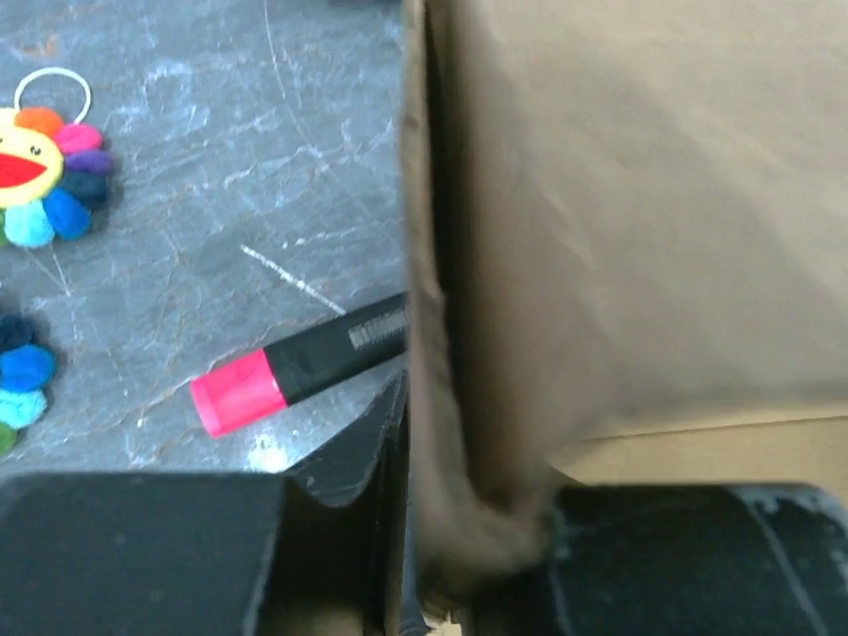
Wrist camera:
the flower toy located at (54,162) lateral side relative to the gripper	Left.
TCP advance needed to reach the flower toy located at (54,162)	10.8 cm.
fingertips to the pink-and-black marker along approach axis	4.6 cm.
